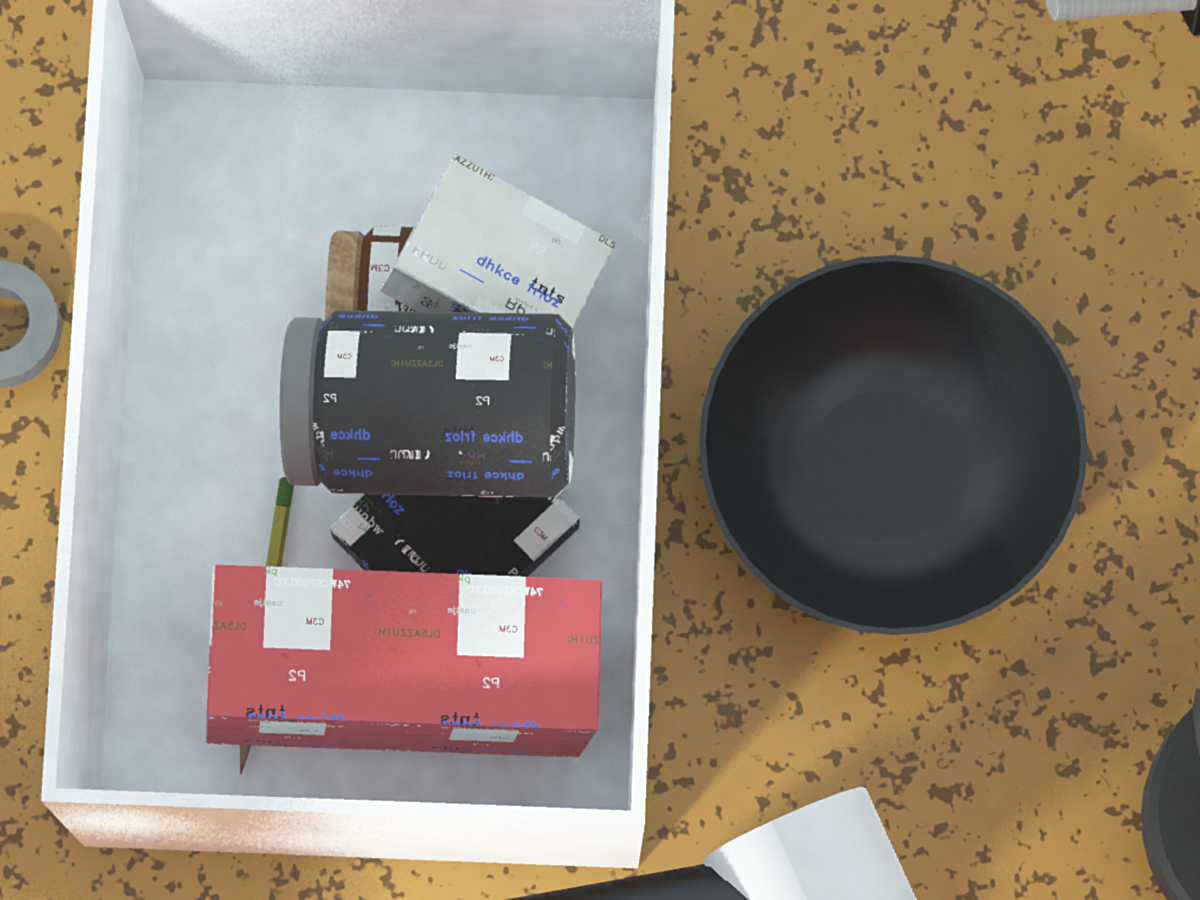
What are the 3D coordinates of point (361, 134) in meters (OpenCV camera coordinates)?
(-0.116, -0.153, 2.095)

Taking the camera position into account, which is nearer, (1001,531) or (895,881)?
(895,881)

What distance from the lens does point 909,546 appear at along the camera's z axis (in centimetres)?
205.4

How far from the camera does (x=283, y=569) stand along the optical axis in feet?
6.294

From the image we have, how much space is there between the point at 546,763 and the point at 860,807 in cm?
57.2

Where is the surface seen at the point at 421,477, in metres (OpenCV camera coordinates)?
(-0.079, 0.012, 1.904)

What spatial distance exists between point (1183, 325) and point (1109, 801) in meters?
0.234

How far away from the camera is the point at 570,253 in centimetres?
197.8

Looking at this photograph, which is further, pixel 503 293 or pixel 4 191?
pixel 4 191

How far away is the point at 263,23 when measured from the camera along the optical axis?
2.004 m

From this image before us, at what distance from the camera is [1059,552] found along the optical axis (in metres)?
2.058

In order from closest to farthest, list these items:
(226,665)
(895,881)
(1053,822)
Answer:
(895,881)
(226,665)
(1053,822)

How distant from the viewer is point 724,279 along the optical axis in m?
2.085

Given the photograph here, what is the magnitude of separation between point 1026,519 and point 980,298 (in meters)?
0.106

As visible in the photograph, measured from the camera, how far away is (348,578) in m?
1.920

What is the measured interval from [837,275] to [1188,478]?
0.649 feet

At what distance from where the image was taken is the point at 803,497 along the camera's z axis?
2058 millimetres

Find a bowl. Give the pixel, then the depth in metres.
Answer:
[893, 445], 2.064 metres
